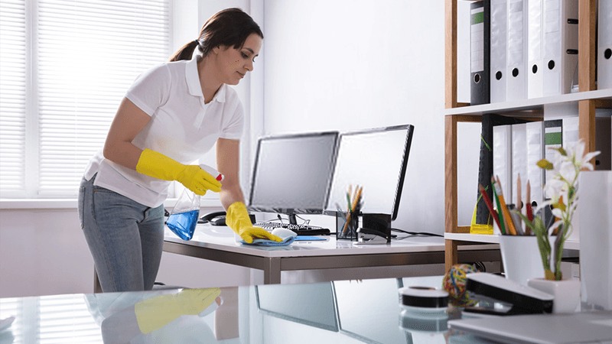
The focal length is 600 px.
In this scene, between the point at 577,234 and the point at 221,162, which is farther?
the point at 221,162

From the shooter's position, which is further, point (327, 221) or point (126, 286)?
point (327, 221)

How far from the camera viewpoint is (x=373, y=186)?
2.16 metres

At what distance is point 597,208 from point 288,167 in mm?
1600

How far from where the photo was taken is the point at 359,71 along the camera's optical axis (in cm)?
269

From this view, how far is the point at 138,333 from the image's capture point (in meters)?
0.67

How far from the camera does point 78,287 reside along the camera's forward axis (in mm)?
3270

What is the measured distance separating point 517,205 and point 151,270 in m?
1.34

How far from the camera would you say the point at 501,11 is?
152 centimetres

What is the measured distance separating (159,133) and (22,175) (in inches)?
75.7

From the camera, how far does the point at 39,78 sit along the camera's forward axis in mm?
3410

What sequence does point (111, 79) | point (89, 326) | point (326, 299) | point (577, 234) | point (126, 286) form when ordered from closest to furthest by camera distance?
point (89, 326)
point (326, 299)
point (577, 234)
point (126, 286)
point (111, 79)

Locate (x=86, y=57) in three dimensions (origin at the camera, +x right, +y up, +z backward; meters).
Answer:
(-1.30, 0.67, -3.52)

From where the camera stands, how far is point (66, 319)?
2.43 ft

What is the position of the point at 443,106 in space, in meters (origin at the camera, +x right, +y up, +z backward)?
(0.50, 0.24, -2.19)

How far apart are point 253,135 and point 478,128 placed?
1780 millimetres

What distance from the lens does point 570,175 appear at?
31.6 inches

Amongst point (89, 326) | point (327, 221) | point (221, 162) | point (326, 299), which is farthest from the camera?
point (327, 221)

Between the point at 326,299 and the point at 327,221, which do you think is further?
the point at 327,221

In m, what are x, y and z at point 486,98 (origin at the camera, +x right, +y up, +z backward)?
(0.47, 0.19, -1.56)

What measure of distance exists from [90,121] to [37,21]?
627 mm

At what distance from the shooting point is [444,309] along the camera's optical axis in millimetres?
802

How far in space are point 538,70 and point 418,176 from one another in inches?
37.8
